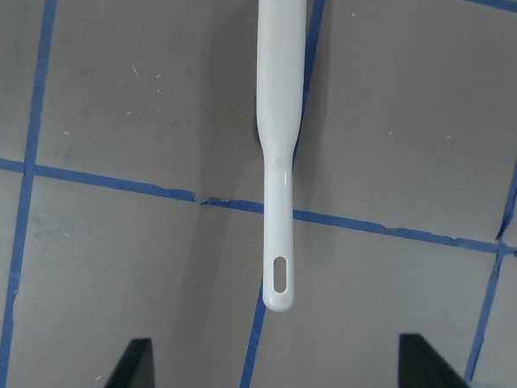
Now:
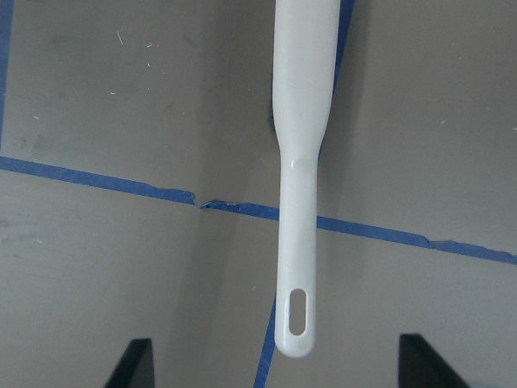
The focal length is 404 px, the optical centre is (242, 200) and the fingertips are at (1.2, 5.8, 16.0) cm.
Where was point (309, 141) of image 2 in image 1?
[285, 144]
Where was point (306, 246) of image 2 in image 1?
[285, 226]
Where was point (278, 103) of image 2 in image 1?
[260, 116]
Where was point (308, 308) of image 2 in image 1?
[288, 271]
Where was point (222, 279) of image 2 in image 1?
[217, 265]
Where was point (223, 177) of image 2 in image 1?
[218, 177]
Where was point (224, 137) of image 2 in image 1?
[218, 147]
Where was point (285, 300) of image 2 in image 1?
[270, 266]
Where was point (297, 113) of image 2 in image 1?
[276, 122]
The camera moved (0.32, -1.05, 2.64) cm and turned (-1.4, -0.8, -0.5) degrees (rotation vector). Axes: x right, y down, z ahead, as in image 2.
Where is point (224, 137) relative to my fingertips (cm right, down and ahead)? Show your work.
Match in image 1: (218, 147)
Lens distortion: small
Corrected for the turn = (218, 147) rotated by (1.4, 0.8, 0.5) degrees = (224, 137)
Parallax in x = 224 - 224 = 0 px, too small to triangulate
Estimated depth ~ 30.7 cm
Right of the camera = (x - centre x) * depth / focal length = (224 - 242) * 30.7 / 404 = -1.4 cm
Down from the camera = (y - centre y) * depth / focal length = (137 - 200) * 30.7 / 404 = -4.8 cm
Offset = (right, down, depth) - fingertips = (-1.4, -4.8, 30.7) - (1.2, 5.8, 16.0) = (-2.6, -10.6, 14.7) cm
Would closing now pinch that exact spot? no
